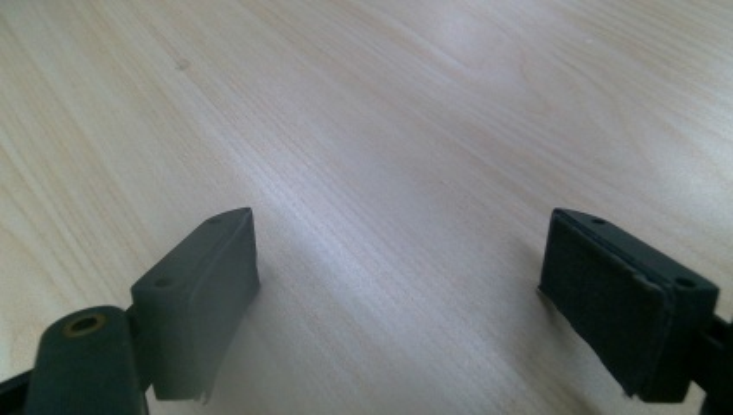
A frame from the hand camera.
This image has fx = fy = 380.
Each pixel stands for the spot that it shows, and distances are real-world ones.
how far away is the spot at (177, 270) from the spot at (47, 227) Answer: Looks like 8.0 centimeters.
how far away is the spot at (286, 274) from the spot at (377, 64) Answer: Looks like 8.8 centimeters.
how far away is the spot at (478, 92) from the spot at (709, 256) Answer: Looks like 8.5 centimeters.
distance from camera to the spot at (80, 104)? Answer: About 13.7 centimeters from the camera.
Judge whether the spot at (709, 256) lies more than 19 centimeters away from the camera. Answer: No
